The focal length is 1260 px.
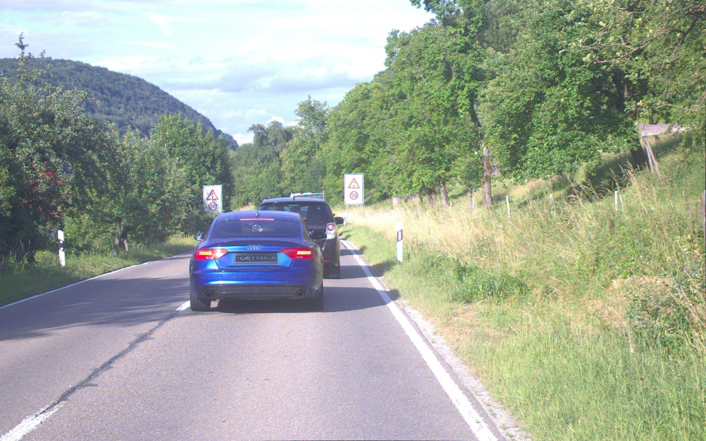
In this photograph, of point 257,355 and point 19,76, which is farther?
point 19,76

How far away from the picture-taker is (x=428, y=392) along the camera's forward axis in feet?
33.6

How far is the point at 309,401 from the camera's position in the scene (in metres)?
9.64

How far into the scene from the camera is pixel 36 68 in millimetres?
38516

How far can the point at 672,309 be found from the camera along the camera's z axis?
10531 millimetres

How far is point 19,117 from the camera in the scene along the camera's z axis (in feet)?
127

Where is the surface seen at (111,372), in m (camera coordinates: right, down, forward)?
(-2.11, 1.37, 11.10)

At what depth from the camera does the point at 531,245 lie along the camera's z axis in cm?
2370

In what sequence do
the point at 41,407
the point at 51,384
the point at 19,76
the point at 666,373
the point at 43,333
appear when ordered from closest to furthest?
the point at 666,373 → the point at 41,407 → the point at 51,384 → the point at 43,333 → the point at 19,76

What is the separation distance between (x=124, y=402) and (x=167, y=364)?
2.22 meters

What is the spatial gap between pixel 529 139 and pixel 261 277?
23530mm

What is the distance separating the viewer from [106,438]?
26.7 feet

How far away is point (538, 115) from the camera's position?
125ft

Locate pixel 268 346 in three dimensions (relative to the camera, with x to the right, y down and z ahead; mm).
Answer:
(-861, 1363, 13251)

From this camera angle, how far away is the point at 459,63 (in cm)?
4323

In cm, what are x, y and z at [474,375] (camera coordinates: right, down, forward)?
(111, 142, 1128)

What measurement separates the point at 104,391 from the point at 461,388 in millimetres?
2896

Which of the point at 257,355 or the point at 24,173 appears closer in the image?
the point at 257,355

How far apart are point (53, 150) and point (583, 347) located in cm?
3117

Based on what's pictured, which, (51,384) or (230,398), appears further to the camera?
(51,384)

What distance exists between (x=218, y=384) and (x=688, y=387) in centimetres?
398

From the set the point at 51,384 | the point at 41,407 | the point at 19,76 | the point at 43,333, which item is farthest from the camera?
the point at 19,76

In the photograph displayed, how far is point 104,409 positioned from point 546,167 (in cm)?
2931
